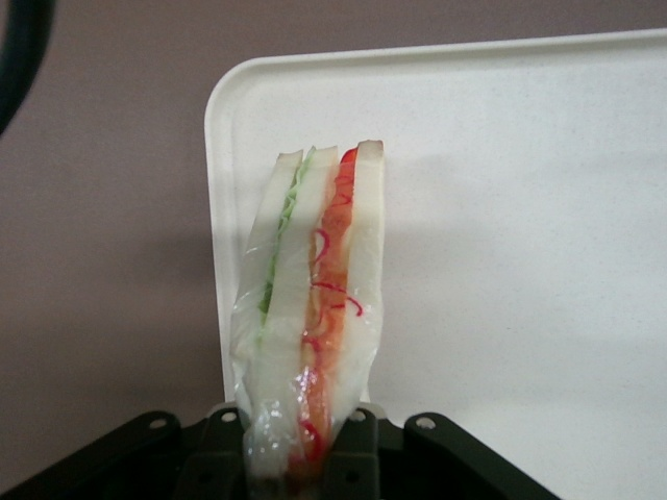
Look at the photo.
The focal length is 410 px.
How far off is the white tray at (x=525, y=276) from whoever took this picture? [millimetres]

Close to 214mm.

